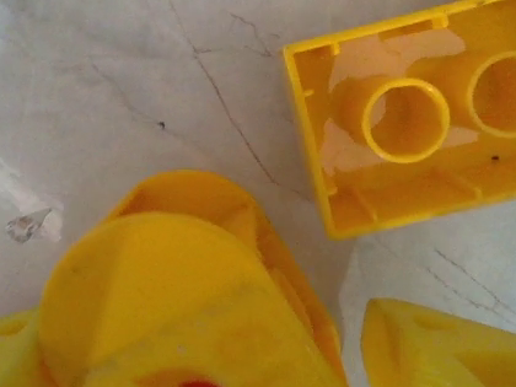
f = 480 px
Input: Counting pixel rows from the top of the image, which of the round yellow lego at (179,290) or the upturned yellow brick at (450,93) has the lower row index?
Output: The upturned yellow brick
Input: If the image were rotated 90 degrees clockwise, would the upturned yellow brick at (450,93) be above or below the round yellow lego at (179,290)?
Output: Below
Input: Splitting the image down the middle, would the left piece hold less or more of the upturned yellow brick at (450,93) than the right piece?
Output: Less
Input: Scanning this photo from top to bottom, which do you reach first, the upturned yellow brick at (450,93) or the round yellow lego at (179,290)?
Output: The upturned yellow brick
